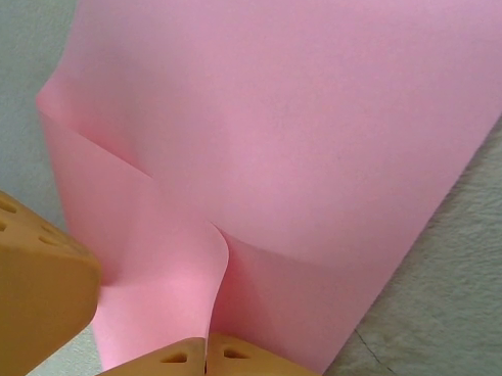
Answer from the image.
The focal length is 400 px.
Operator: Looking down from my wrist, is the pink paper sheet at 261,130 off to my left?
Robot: no
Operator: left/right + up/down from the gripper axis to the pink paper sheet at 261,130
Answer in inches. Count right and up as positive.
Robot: 0.4, 2.0
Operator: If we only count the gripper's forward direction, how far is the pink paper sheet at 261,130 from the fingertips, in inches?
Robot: 0.4
